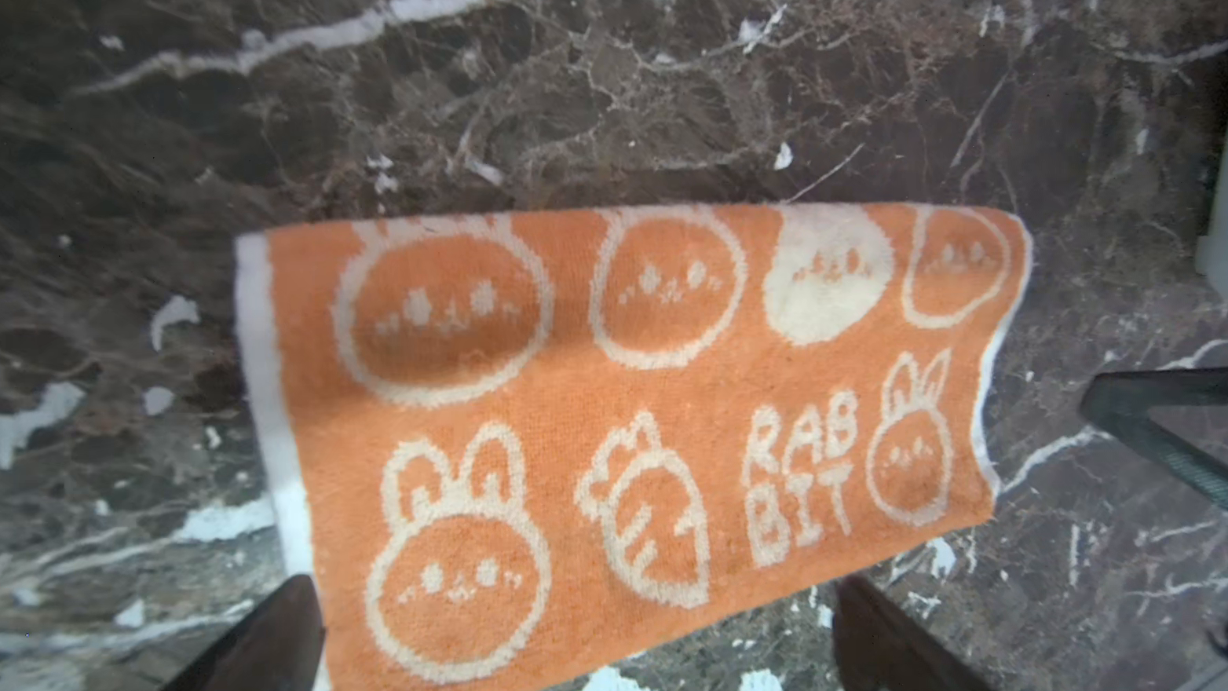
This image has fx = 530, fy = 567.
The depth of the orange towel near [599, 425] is 15.4 cm.
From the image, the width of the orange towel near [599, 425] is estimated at 12.6 cm.
